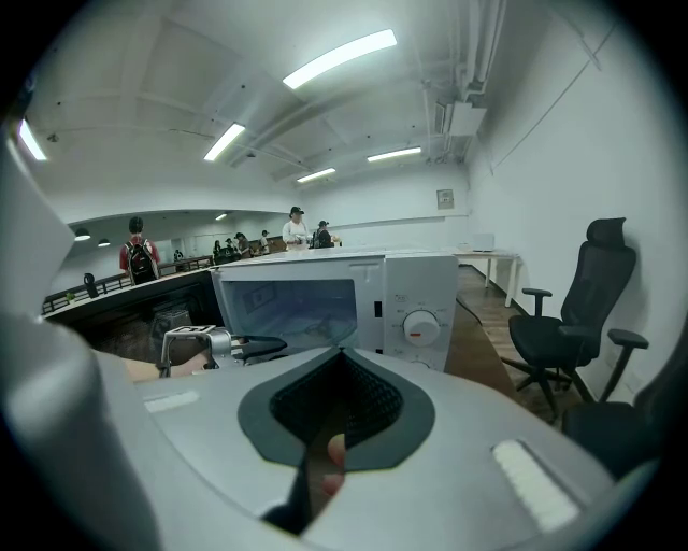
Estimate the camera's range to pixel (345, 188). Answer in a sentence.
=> Pixel (345, 188) is at a depth of 4.69 m.
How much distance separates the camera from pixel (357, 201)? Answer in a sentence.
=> Measured from the camera, pixel (357, 201) is 4.62 m away.
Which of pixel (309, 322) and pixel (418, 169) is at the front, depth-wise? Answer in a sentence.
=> Weighing pixel (309, 322) against pixel (418, 169) for camera distance, the nearer is pixel (309, 322).
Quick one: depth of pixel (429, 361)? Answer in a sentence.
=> From the lens, pixel (429, 361) is about 0.18 m away.
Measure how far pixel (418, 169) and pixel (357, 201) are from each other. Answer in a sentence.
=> As the crow flies, pixel (418, 169) to pixel (357, 201) is 1.94 m.
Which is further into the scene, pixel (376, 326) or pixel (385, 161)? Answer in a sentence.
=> For pixel (376, 326) versus pixel (385, 161), the deeper object is pixel (385, 161).
